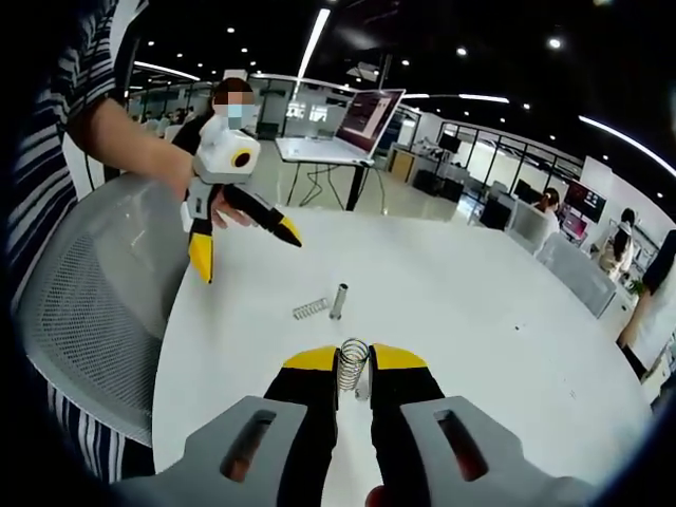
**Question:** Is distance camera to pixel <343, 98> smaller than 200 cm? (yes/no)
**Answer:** No

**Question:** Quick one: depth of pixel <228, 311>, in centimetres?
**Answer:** Around 26 cm

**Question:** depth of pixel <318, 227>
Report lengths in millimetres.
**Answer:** Around 519 mm

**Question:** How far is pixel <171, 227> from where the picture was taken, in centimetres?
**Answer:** Around 31 cm

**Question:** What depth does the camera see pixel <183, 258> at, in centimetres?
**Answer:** Around 32 cm

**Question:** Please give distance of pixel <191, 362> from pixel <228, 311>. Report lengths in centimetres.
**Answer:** Around 9 cm

